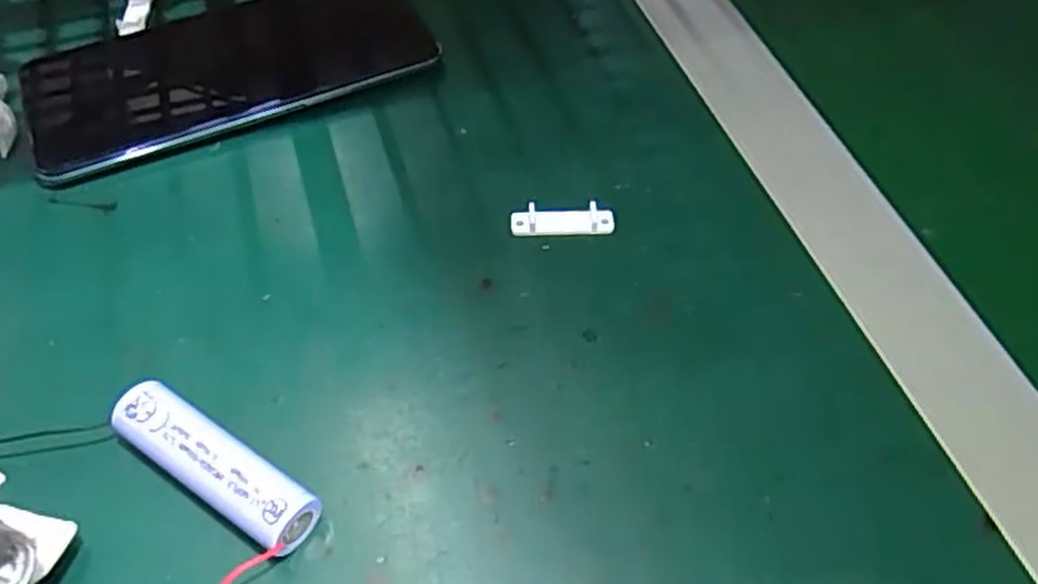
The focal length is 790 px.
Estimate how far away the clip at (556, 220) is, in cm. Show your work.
Edge pixels: (509, 219), (614, 217)
Real size ~ 3.8 cm
Size in the image = sqrt((614 - 509)**2 + (219 - 217)**2) = 105 px
Depth = focal length * real size / size in the image = 790 * 3.8 / 105 = 28.6 cm
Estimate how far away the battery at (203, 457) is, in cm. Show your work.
Edge pixels: (121, 395), (307, 536)
Real size ~ 6.6 cm
Size in the image = sqrt((307 - 121)**2 + (536 - 395)**2) = 233 px
Depth = focal length * real size / size in the image = 790 * 6.6 / 233 = 22.4 cm
